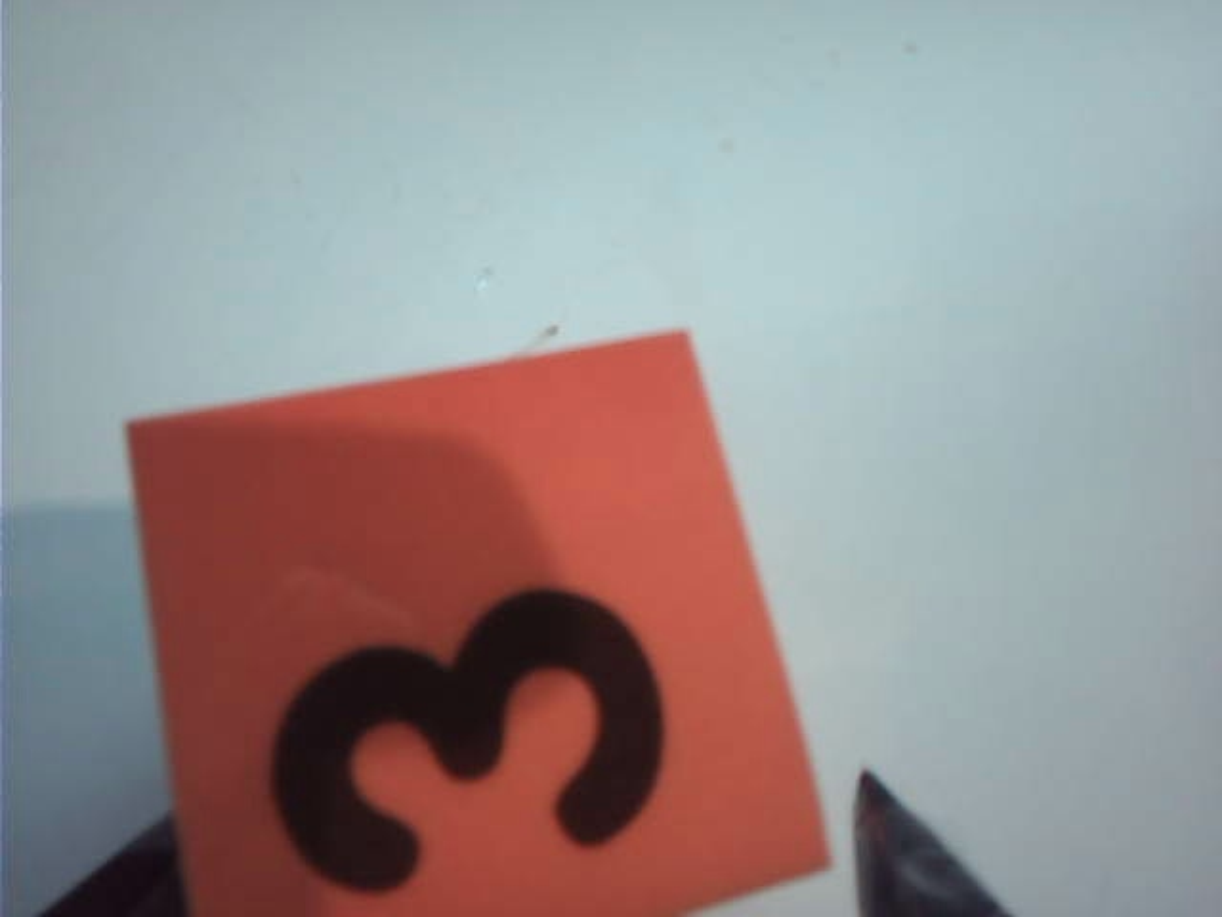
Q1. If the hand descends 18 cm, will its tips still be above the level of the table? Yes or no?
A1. no

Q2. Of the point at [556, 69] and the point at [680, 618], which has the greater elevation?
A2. It's the point at [680, 618].

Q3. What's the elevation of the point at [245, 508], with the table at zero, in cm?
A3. Its height is 10 cm.

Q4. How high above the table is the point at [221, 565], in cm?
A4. It's 10 cm up.

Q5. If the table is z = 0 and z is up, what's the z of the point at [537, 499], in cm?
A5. Its height is 10 cm.

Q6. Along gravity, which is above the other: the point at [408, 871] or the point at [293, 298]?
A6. It's the point at [408, 871].

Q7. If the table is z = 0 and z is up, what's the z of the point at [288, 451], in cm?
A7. It's 10 cm up.

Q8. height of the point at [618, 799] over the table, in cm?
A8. It's 10 cm up.

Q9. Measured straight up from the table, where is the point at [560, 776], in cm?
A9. Its height is 10 cm.

